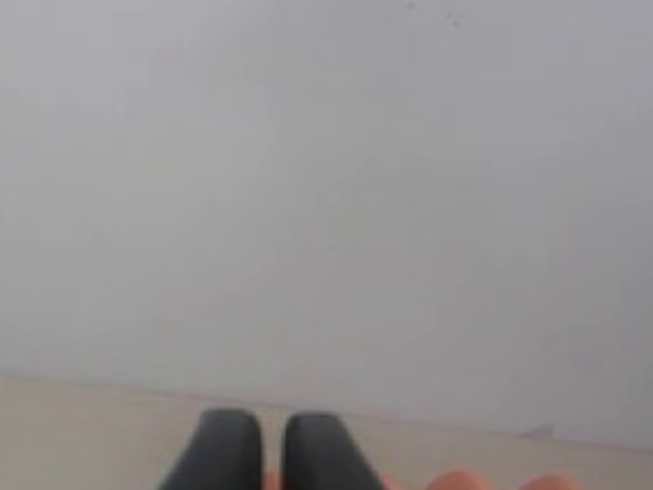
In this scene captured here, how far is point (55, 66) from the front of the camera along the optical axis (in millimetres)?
639

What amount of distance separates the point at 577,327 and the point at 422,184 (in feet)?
0.51

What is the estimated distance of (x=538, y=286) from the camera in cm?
74.2

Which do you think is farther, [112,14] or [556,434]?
[556,434]

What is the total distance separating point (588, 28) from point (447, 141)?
0.11 meters

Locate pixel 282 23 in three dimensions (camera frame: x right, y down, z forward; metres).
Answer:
(-0.026, -0.129, 0.648)

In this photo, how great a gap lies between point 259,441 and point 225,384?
25.10 inches

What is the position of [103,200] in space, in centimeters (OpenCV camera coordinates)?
(-13.6, -2.7, 67.6)

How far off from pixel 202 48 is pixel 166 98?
37 mm

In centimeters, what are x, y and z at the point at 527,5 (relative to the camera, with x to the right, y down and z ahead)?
(11.8, -14.2, 66.4)

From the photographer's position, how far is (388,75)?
0.67 m

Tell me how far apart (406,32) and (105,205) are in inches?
8.25

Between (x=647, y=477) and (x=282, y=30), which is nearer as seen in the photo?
(x=282, y=30)

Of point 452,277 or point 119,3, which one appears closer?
point 119,3

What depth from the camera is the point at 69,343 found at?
710mm

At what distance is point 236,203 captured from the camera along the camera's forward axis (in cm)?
68.9

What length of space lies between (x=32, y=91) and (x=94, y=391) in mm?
194

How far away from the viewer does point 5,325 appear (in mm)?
698

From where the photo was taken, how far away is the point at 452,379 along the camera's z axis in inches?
30.04

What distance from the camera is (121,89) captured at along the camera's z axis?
649mm

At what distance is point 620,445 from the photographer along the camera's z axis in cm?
80.2
